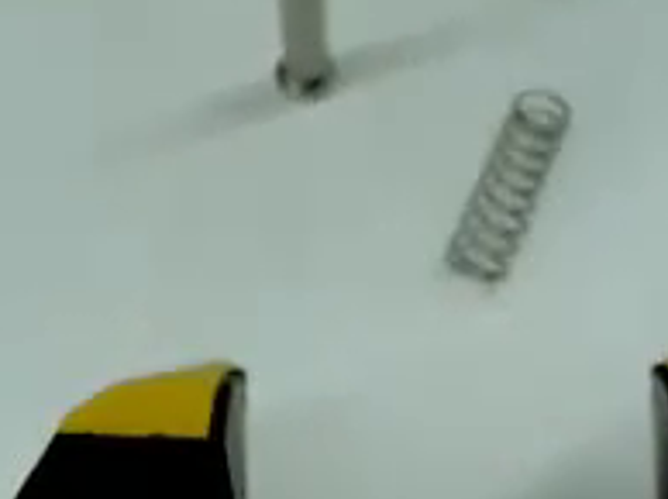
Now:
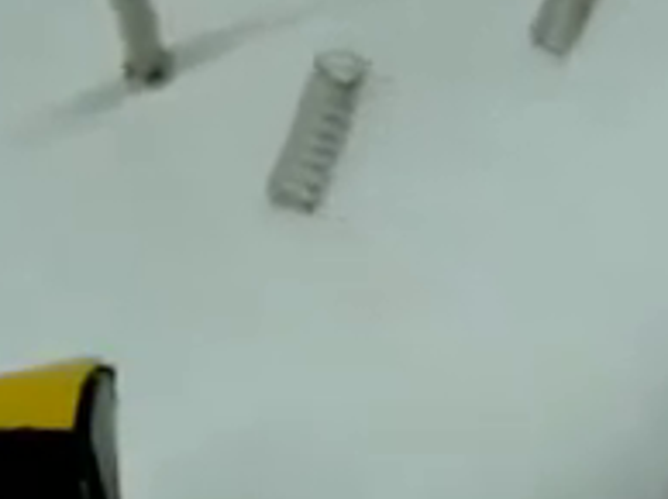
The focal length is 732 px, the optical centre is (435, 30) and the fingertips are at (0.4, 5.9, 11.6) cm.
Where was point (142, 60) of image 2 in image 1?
[301, 64]
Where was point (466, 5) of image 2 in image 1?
out of view
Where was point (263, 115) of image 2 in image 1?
[443, 152]
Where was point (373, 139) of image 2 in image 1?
[565, 195]
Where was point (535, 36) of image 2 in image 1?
out of view
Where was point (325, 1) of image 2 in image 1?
[510, 19]
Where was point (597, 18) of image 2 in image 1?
out of view
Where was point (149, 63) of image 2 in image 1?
[309, 70]
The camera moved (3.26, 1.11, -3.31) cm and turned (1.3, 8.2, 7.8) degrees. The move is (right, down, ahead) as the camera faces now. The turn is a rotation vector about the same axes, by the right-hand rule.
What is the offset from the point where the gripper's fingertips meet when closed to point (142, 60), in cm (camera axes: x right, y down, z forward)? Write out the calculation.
Match in image 1: (301, 64)
Lens distortion: too large to triangulate
Estimated depth ≈ 21.5 cm
Right of the camera ≈ -9.1 cm
Down from the camera ≈ 0.9 cm
From the fingertips = (right, down, depth) - fingertips = (-9.1, 0.9, 21.5) - (0.4, 5.9, 11.6) = (-9.5, -5.0, 9.9) cm
Between the fingers? no
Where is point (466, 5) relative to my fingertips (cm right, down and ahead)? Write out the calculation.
Match in image 1: out of view, so can't triangulate
Estimated depth ≈ 26.4 cm
Right of the camera = (x - centre x) * depth / focal length = (466 - 435) * 26.4 / 732 = 1.1 cm
Down from the camera = (y - centre y) * depth / focal length = (5 - 30) * 26.4 / 732 = -0.9 cm
From the fingertips = (right, down, depth) - fingertips = (1.1, -0.9, 26.4) - (0.4, 5.9, 11.6) = (0.7, -6.8, 14.8) cm
Between the fingers? no
